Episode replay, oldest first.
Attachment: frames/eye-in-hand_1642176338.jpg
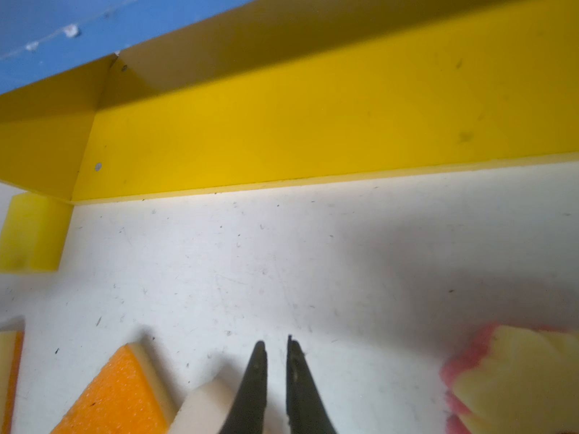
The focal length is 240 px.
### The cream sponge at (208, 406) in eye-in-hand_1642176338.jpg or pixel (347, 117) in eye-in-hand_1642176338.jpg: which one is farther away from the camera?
pixel (347, 117) in eye-in-hand_1642176338.jpg

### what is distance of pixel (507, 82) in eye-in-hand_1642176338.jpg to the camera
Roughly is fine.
16 cm

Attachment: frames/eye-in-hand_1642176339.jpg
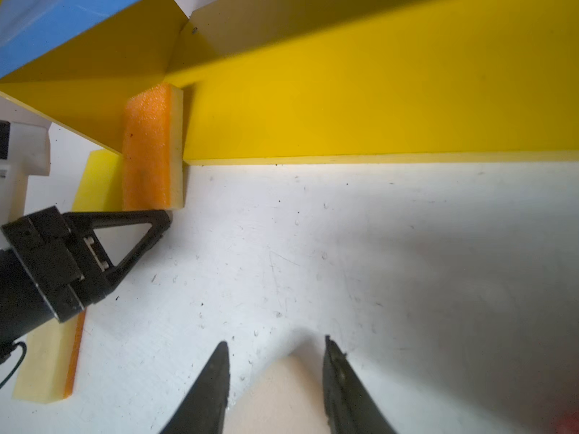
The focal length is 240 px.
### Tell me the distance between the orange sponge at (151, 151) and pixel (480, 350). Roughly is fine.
28 cm

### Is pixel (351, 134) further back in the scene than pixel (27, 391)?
no

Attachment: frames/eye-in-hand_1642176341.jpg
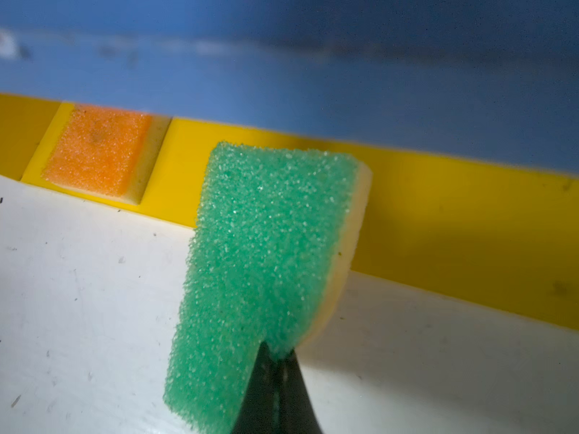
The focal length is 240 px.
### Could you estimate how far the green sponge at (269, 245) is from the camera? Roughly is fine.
10 cm

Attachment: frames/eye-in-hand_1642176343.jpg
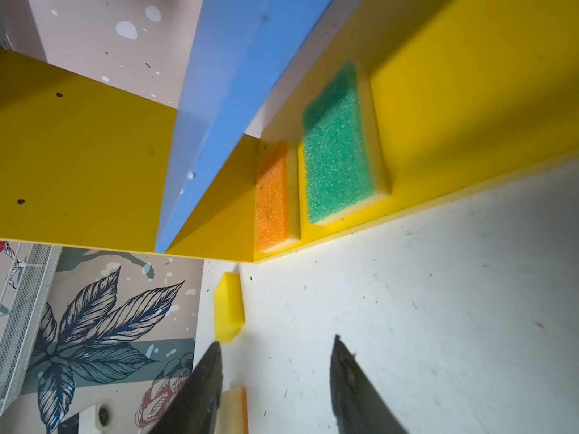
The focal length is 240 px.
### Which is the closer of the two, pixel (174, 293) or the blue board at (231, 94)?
the blue board at (231, 94)

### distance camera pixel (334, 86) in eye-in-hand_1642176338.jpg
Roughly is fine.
20 cm

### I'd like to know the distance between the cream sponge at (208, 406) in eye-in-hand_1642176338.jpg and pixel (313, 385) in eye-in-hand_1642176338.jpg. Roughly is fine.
12 cm

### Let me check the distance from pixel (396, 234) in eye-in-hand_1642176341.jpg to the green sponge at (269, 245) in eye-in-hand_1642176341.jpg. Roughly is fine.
9 cm

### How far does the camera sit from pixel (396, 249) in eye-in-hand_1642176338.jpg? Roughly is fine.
17 cm

